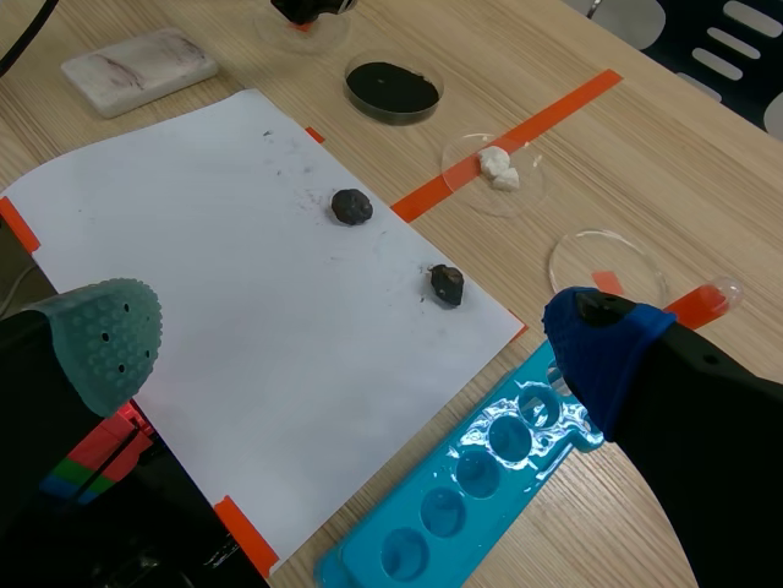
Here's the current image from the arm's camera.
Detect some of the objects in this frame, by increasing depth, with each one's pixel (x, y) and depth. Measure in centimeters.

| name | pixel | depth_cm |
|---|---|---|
| orange tape strip | [257, 550] | 24.3 |
| blue test tube rack | [438, 524] | 24.6 |
| white paper sheet | [306, 342] | 30.3 |
| orange tape strip | [9, 212] | 32.1 |
| black rock | [447, 283] | 32.1 |
| black rock | [350, 206] | 34.5 |
| orange tape strip | [607, 282] | 36.1 |
| clear petri dish | [604, 260] | 37.1 |
| orange tape strip | [417, 202] | 37.5 |
| white chalk chunk | [509, 179] | 38.8 |
| white chalk chunk | [494, 161] | 39.3 |
| clear petri dish | [460, 172] | 39.7 |
| petri dish with black powder | [388, 87] | 43.5 |
| clear petri dish | [328, 31] | 47.0 |
| black chair | [684, 31] | 93.1 |

